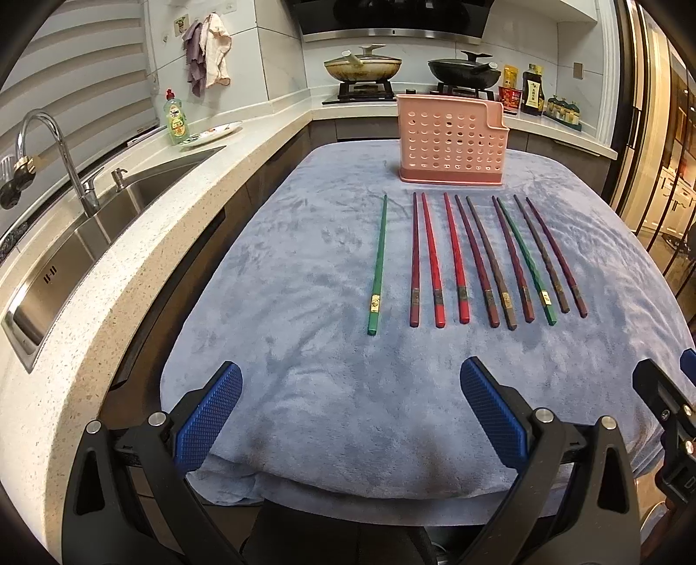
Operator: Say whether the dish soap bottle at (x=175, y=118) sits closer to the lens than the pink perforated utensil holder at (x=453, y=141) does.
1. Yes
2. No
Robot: 2.
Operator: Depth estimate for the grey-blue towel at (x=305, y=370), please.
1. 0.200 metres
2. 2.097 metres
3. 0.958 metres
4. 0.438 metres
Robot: 1.
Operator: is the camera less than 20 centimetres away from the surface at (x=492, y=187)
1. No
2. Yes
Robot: 1.
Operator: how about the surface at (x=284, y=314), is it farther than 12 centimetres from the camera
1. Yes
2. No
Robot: 1.
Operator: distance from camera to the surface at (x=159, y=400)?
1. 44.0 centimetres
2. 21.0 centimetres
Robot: 2.
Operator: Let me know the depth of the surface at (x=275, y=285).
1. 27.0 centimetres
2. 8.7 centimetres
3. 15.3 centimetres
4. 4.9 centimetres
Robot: 1.
